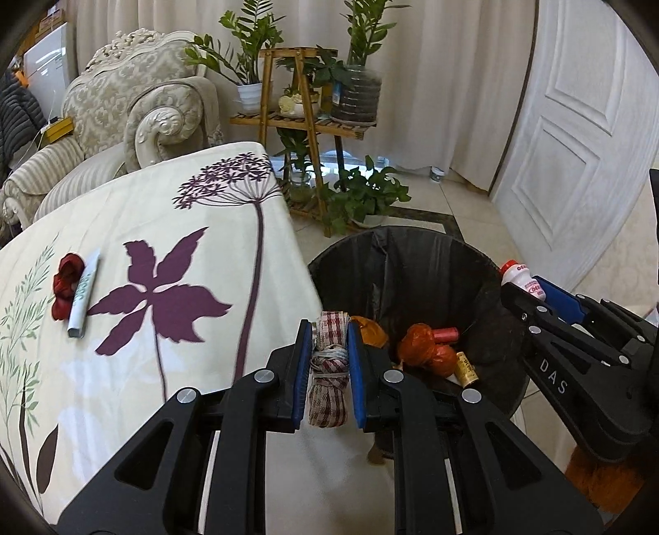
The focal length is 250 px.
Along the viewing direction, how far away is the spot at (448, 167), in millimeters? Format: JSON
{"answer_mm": 1454}
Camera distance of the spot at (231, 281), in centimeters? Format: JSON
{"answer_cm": 15.9}
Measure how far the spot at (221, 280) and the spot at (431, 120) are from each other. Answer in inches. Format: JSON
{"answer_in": 60.8}
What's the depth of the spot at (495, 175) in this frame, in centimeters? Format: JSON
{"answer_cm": 134.3}
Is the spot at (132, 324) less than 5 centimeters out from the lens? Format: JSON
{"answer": false}
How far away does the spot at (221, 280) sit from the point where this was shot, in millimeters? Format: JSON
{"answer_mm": 159}
